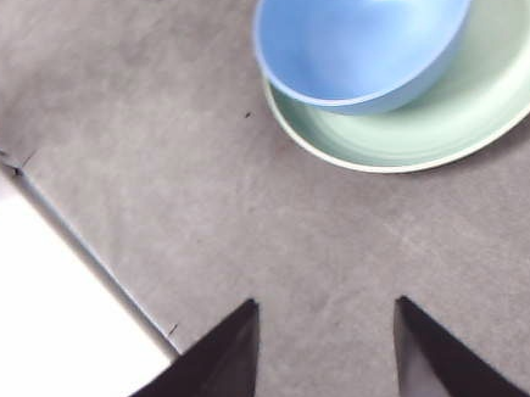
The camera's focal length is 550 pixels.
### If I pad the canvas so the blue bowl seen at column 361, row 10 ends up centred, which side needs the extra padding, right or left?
Right

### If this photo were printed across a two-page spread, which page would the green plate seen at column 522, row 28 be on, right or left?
Right

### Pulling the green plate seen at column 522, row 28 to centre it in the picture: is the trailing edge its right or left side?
Right

